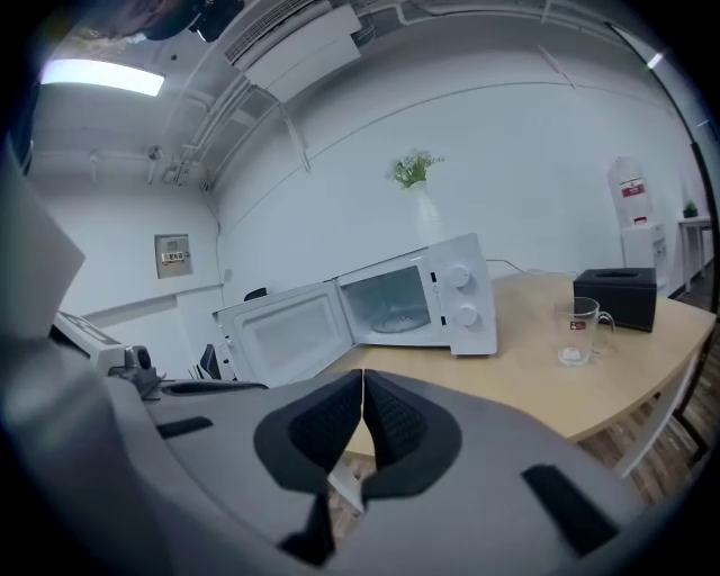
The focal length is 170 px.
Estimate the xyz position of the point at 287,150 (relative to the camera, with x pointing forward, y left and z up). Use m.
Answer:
(1.375, 0.781, 1.423)

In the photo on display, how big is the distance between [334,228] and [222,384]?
1.29 meters

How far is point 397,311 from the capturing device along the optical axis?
0.72m

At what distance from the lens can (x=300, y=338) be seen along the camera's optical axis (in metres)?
0.44

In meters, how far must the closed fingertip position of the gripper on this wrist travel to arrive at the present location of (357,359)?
0.43

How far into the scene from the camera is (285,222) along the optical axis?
1.48 metres

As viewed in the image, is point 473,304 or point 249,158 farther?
point 249,158

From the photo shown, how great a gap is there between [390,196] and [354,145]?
57.0 centimetres

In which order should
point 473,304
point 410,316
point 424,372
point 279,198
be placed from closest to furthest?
point 473,304 < point 424,372 < point 410,316 < point 279,198

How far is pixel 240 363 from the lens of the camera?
29.9 cm

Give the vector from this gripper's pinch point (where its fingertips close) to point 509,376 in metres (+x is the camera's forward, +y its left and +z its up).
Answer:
(0.121, -0.267, -0.104)

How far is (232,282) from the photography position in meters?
1.99

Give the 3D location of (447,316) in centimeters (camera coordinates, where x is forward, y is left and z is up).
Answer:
(33.7, -17.8, -6.0)

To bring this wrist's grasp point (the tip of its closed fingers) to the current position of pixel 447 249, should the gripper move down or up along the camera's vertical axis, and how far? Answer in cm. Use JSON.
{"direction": "up", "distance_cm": 12.8}

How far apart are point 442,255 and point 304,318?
386 mm

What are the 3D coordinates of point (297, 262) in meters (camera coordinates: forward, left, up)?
(1.470, 0.596, 0.233)

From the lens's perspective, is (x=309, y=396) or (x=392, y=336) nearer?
(x=309, y=396)

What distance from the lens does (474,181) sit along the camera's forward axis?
2.880 ft

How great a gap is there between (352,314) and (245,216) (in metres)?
2.03

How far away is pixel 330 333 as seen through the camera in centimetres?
52.4

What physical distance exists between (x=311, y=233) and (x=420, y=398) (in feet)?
4.87

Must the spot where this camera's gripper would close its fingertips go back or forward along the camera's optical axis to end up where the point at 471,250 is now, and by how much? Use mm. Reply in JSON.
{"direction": "forward", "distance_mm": 166}

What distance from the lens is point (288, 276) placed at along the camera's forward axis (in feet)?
5.02

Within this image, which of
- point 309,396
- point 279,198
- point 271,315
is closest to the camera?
point 309,396

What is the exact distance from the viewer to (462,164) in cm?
88.2

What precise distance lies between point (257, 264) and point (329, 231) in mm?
1020

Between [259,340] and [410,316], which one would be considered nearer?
[259,340]
